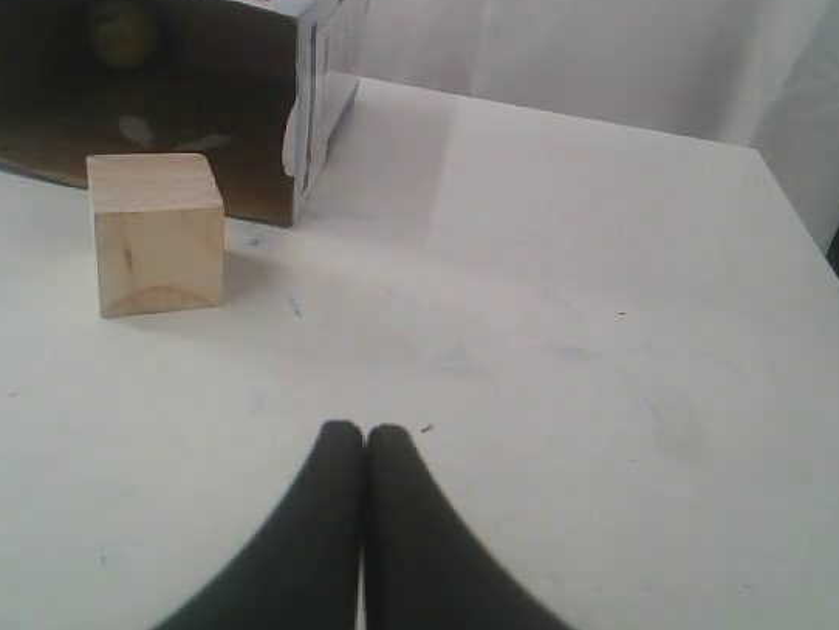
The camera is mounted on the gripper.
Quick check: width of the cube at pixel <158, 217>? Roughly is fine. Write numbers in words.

Six centimetres.

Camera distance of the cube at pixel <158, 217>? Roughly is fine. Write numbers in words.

Thirty-six centimetres.

